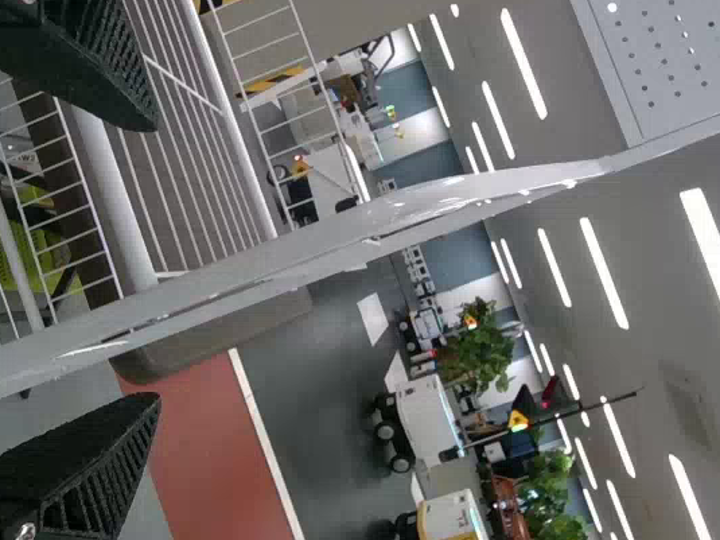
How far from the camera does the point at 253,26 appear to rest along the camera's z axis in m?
1.84

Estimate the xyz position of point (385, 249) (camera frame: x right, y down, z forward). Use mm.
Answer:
(24, -19, 504)

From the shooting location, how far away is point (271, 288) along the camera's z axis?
523 mm

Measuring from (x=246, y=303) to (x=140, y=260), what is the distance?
0.27 meters

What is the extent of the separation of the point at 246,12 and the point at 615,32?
5.107ft

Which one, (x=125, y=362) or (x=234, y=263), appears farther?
(x=125, y=362)

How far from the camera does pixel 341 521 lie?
3.23m

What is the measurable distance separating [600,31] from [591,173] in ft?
0.46

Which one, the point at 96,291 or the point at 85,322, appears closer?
the point at 85,322

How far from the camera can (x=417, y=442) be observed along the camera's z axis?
4689mm

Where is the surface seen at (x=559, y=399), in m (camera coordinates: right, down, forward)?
(2.169, 1.412, 5.762)

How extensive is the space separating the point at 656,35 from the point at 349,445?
3.89 metres

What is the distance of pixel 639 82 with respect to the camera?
0.47 m

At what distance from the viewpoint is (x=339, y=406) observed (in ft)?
13.71

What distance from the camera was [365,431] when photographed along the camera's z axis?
460.0cm

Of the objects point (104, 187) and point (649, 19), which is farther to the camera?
point (649, 19)

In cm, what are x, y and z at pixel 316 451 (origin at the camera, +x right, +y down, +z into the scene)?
(-26.9, 113.5, 332.9)

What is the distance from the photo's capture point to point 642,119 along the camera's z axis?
0.47m

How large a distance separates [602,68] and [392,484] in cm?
477.8

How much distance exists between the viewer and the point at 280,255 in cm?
24.6
